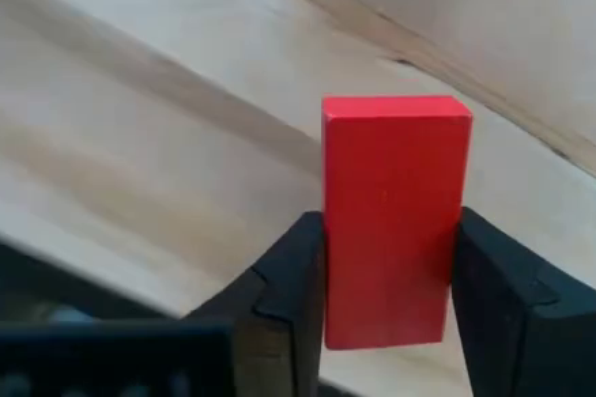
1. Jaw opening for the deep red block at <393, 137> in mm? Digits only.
28
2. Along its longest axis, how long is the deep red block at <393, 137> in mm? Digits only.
58
